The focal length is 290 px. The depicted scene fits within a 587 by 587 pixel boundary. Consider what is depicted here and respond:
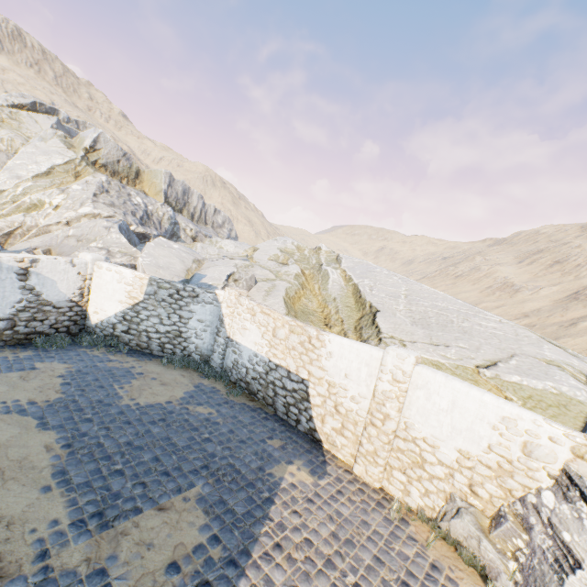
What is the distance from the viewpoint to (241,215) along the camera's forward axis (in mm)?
76000

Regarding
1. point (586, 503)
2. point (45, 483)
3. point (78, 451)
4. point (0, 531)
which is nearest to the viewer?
point (0, 531)

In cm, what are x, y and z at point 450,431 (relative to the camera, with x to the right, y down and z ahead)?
(325, 285, 607)

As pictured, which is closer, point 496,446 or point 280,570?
point 280,570

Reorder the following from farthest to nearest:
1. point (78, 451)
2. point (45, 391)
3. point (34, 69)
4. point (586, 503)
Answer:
point (34, 69)
point (45, 391)
point (78, 451)
point (586, 503)

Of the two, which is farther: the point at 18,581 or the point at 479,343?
the point at 479,343

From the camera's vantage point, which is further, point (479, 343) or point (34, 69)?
point (34, 69)

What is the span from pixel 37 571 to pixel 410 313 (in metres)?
11.3

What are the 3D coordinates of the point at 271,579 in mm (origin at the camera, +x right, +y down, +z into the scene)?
(-324, 4289, 4406)

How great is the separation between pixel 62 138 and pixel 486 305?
62.6 m

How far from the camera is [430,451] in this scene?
6277mm

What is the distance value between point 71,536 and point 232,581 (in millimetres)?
2494

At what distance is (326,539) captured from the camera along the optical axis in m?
5.25

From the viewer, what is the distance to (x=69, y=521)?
15.0 feet

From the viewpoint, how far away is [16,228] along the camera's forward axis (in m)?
17.8

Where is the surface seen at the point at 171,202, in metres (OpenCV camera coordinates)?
(-12.57, -9.44, 30.36)

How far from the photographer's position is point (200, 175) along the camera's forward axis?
77.8m

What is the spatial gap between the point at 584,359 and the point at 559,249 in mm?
84440

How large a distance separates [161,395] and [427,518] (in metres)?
7.37

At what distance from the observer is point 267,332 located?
31.6 ft

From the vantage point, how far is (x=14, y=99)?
31.8m

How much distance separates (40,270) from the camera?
388 inches

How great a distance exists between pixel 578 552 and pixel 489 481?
1.34 metres
